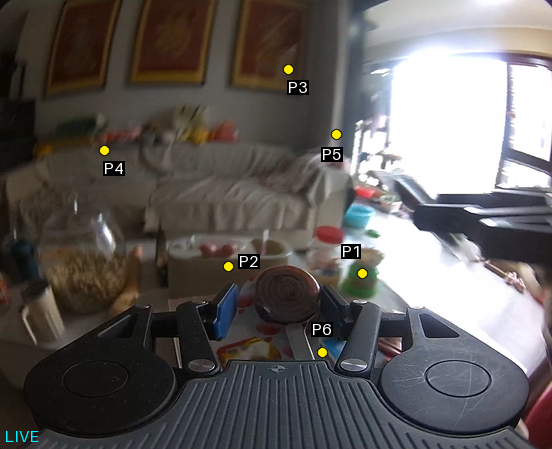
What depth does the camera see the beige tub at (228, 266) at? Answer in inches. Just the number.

18.2

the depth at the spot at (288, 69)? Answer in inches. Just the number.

83.9

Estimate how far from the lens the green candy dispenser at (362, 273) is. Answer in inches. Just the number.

22.5

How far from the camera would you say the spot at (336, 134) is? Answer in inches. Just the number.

80.5

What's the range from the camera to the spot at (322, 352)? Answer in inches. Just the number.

15.8

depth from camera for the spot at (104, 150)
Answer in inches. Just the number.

66.0

